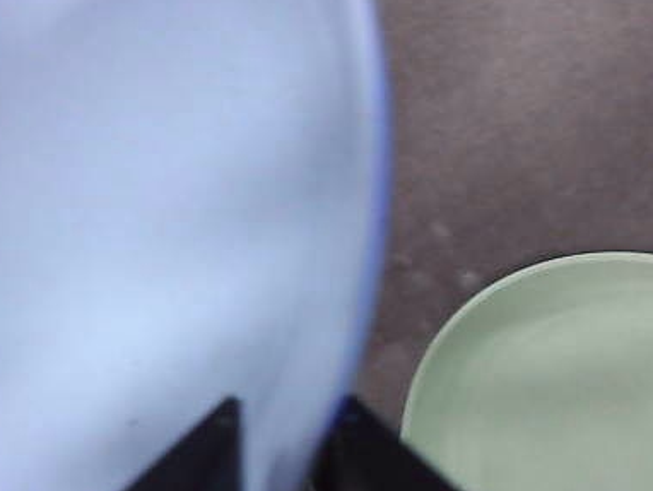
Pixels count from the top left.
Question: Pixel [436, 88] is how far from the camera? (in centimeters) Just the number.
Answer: 36

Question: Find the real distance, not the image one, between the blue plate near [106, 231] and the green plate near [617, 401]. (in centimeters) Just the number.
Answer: 22

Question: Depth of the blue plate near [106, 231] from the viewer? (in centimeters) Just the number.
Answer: 18

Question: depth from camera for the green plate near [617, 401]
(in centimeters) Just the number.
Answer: 31

